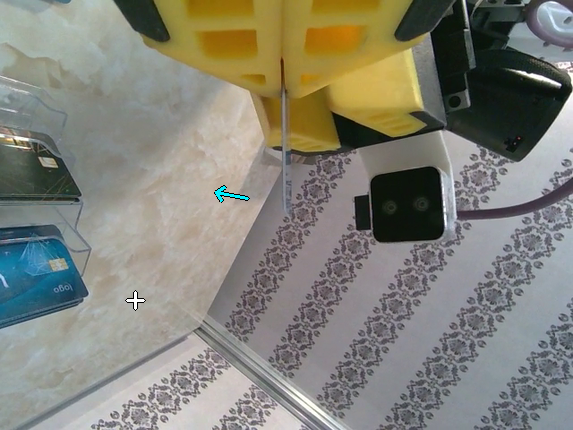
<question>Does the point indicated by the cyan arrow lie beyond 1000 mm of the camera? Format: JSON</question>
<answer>{"result": false}</answer>
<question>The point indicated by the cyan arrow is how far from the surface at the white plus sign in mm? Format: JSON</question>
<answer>{"result_mm": 200}</answer>
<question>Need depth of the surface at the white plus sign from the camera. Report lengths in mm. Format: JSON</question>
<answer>{"result_mm": 513}</answer>
